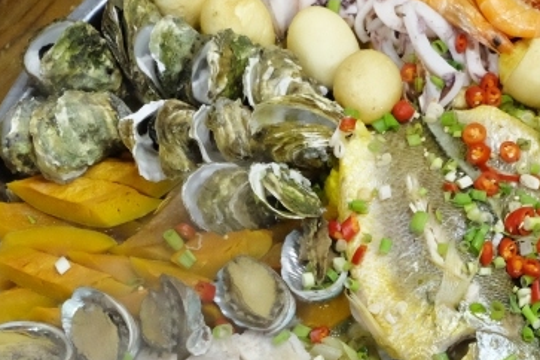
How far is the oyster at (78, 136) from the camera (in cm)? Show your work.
Opposite edges: (30, 136), (120, 136)
Physical span ≈ 5.2 cm
Apparent span = 120 − 30 = 90 px
Focal length ≈ 1140 px
Distance from the camera = focal length × physical span / apparent span = 1140 × 5.2 / 90 = 65.9 cm
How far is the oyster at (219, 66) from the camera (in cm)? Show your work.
Opposite edges: (225, 29), (225, 97)
Physical span ≈ 4.3 cm
Apparent span = 97 − 29 = 68 px
Distance from the camera = focal length × physical span / apparent span = 1140 × 4.3 / 68 = 72.1 cm
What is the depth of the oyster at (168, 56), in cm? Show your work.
Opposite edges: (167, 15), (167, 97)
Physical span ≈ 5.1 cm
Apparent span = 97 − 15 = 82 px
Distance from the camera = focal length × physical span / apparent span = 1140 × 5.1 / 82 = 70.9 cm
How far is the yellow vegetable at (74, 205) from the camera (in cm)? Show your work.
Opposite edges: (7, 184), (149, 213)
Physical span ≈ 8.6 cm
Apparent span = √((149 − 7)² + (213 − 184)²) = 145 px
Distance from the camera = focal length × physical span / apparent span = 1140 × 8.6 / 145 = 67.6 cm
